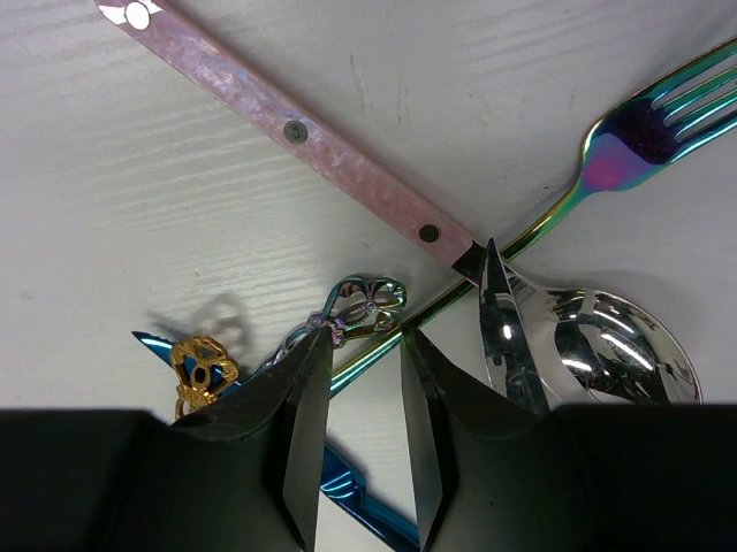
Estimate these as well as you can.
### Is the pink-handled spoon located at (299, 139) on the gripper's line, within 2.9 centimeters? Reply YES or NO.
NO

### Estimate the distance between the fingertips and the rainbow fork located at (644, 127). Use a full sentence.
The rainbow fork located at (644, 127) lies roughly 10.0 centimeters from the fingertips.

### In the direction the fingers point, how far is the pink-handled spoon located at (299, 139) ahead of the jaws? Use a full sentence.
The approach-axis offset between the TCP and the pink-handled spoon located at (299, 139) is 3.1 centimeters.

